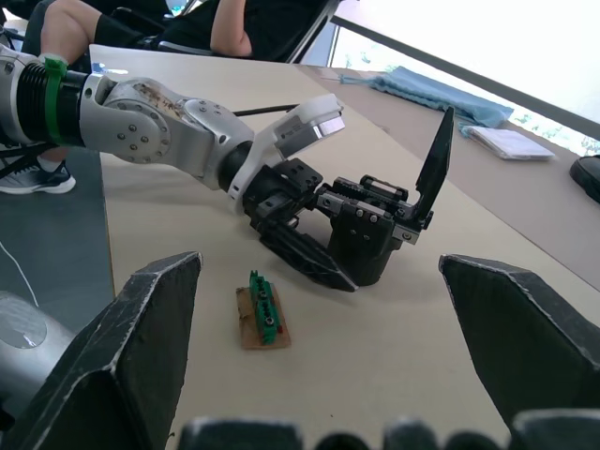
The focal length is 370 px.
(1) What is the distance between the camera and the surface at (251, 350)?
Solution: 210 millimeters.
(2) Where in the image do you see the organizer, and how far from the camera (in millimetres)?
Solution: The camera can't see the organizer from here.
